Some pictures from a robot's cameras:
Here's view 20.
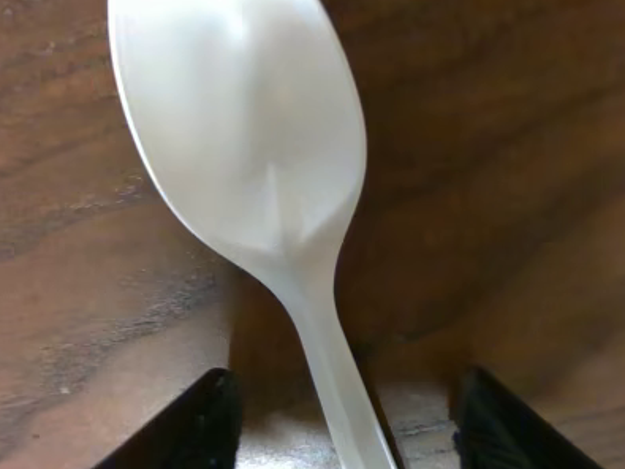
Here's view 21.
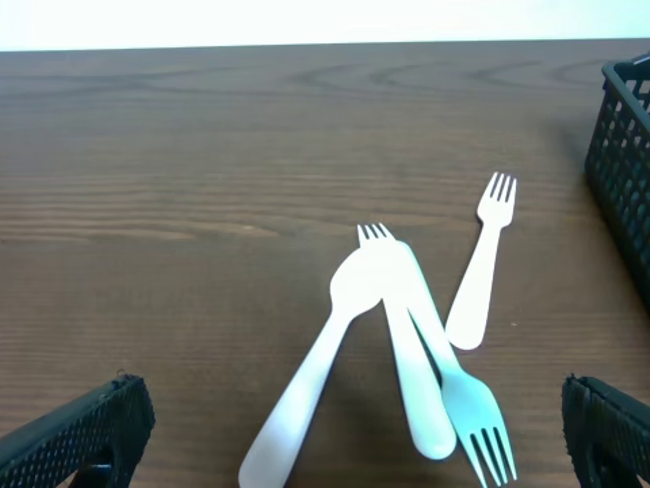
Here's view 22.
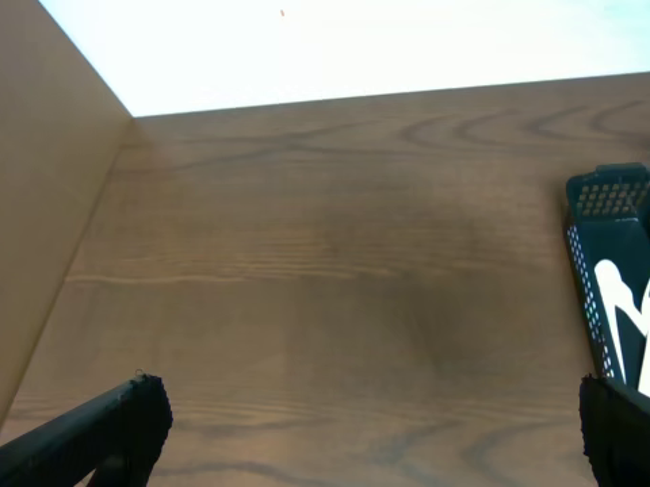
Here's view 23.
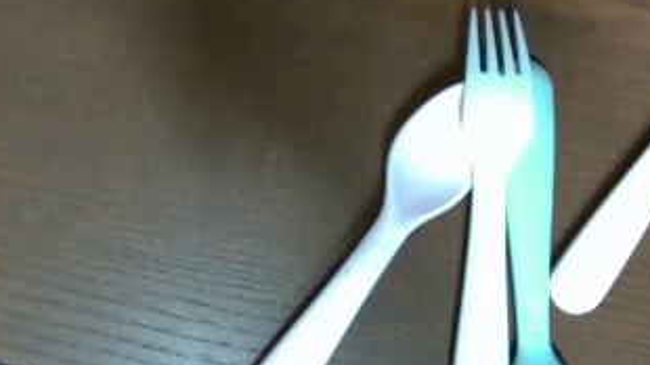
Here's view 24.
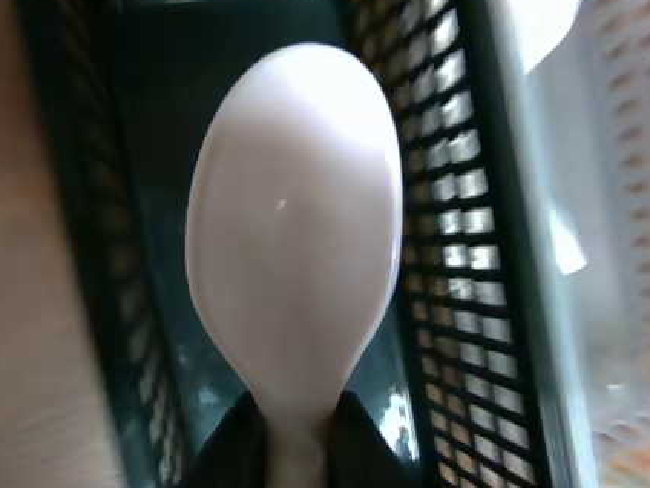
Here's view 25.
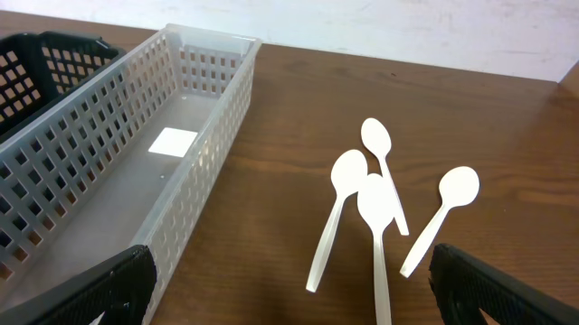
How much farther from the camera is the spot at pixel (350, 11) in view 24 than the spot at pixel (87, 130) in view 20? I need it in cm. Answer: 11.2 centimeters
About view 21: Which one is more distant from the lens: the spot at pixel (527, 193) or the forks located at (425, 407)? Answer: the spot at pixel (527, 193)
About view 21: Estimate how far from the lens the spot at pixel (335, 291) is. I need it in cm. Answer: 27.6 centimeters
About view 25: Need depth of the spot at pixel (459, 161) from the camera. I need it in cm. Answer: 37.3 centimeters
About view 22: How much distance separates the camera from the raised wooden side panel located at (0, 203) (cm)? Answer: 61.9 centimeters
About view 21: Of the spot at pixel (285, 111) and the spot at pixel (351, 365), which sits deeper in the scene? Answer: the spot at pixel (285, 111)
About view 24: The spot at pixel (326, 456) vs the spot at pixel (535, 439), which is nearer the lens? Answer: the spot at pixel (326, 456)
